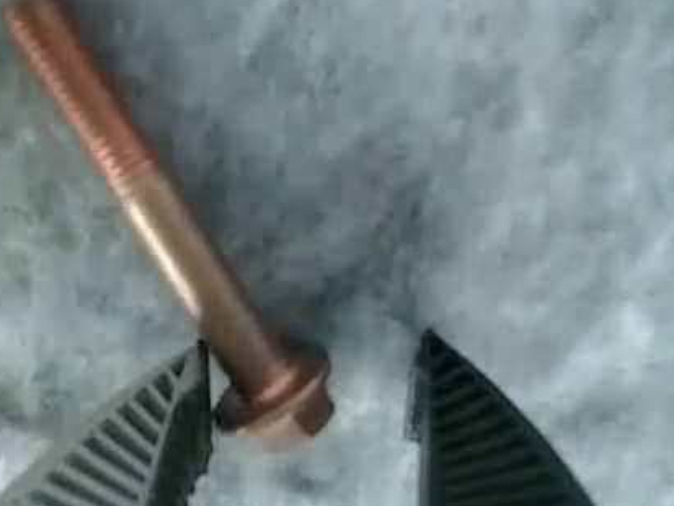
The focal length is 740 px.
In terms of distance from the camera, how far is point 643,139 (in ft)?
0.370

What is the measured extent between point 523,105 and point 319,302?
0.142ft

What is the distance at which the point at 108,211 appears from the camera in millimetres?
112

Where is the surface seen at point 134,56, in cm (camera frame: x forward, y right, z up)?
(10.4, -2.9, 2.8)

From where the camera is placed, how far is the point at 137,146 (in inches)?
4.09

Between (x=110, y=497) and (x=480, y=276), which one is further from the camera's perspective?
(x=480, y=276)

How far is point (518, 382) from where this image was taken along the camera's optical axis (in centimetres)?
12.8

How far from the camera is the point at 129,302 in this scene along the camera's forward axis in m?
0.119

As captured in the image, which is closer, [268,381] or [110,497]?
[110,497]

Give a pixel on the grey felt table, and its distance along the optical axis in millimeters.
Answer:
(583, 134), 112 millimeters

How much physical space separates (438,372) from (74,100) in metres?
0.067

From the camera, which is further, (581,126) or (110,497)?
(581,126)

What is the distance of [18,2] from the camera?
0.320 feet

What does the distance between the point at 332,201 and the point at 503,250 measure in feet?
0.093

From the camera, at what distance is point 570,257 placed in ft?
0.391

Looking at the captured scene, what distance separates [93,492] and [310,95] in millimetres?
62

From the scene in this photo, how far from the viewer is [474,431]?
0.103 metres

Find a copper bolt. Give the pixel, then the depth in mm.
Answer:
[160,224], 106 mm

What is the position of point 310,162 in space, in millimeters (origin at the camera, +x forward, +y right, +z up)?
(111, -4, 14)
